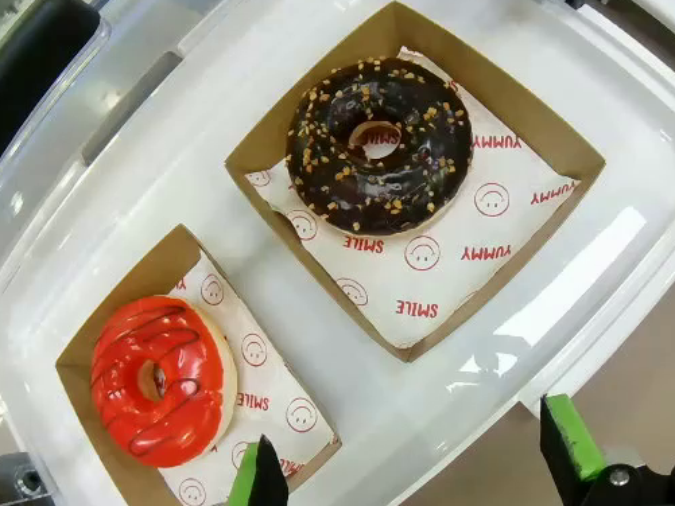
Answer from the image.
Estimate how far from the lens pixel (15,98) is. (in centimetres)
approx. 7.7 centimetres

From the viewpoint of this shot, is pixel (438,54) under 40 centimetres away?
yes

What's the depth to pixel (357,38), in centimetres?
approx. 24.2 centimetres

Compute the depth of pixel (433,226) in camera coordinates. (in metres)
approx. 0.240 metres

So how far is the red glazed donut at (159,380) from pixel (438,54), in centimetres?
approx. 23.3 centimetres

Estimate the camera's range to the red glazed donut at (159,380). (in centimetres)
approx. 25.5 centimetres

